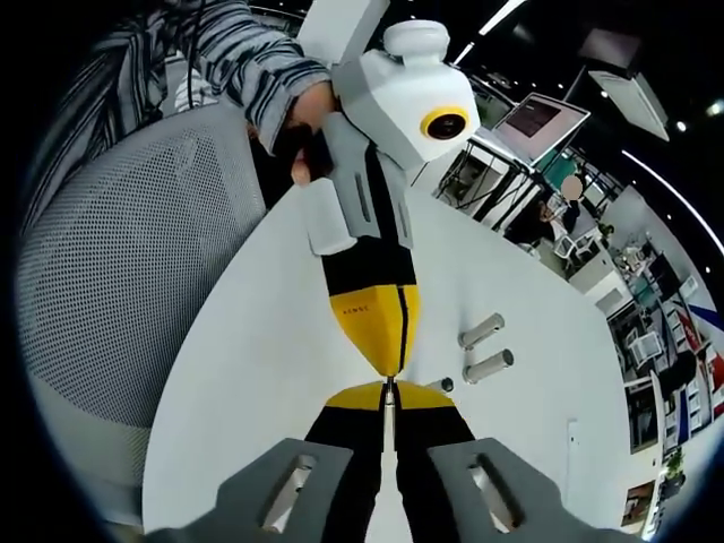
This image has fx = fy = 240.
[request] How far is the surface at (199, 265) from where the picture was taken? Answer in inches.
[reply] Roughly 8.1 in.
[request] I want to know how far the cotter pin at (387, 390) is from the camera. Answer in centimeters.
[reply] 10.5 cm or so.
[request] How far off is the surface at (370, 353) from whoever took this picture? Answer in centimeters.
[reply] Estimated at 10.8 cm.
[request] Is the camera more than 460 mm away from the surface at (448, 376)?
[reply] No
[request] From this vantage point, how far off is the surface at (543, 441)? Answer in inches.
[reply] Maybe 9.1 in.
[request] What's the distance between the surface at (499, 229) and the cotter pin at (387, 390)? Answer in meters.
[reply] Straight line: 2.225 m.
